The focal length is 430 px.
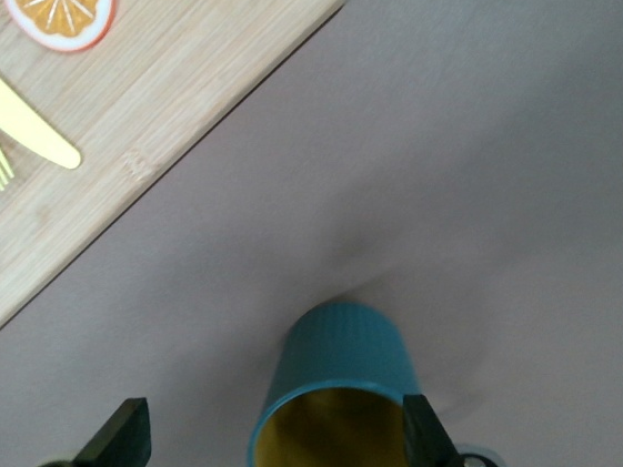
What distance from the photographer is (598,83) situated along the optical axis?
22.6 centimetres

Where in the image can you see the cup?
(337, 413)

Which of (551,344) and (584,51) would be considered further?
(551,344)

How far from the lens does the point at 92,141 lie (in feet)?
0.758

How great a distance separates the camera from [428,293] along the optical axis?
0.256 meters

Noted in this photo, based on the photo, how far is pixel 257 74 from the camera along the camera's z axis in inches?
8.80

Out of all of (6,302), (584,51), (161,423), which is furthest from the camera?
(161,423)

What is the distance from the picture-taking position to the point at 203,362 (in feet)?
0.891

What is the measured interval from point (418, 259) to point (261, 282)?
94 mm

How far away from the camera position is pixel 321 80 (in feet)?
0.776

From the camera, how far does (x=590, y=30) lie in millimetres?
222

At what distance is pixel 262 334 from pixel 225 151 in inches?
4.45

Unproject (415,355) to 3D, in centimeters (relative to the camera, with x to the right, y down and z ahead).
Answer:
(6.5, 7.6, 26.4)

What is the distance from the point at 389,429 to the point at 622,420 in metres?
0.156

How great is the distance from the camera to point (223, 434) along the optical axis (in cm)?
28.2

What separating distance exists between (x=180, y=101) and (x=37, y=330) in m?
0.179

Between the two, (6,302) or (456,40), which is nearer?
(456,40)

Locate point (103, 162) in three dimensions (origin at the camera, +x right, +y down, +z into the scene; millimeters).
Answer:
(-113, -39, 233)
